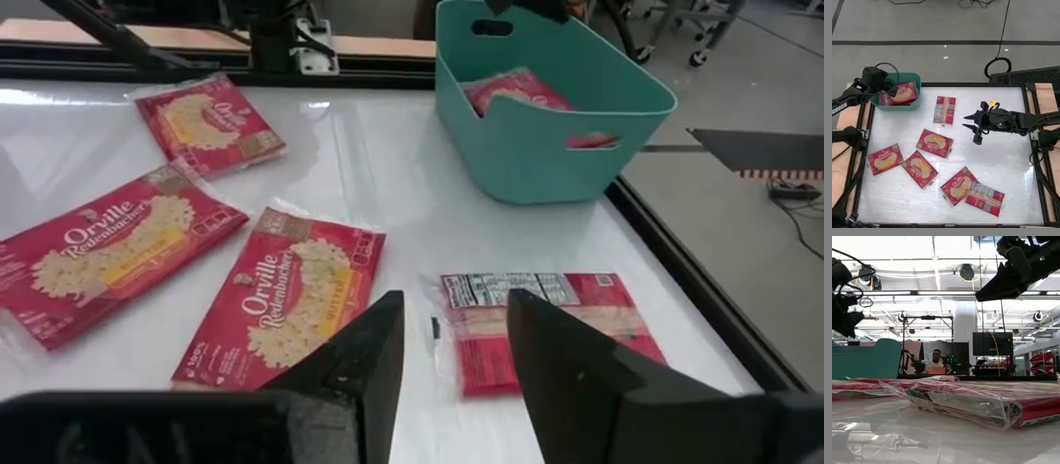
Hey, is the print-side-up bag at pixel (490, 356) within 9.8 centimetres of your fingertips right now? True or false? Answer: False.
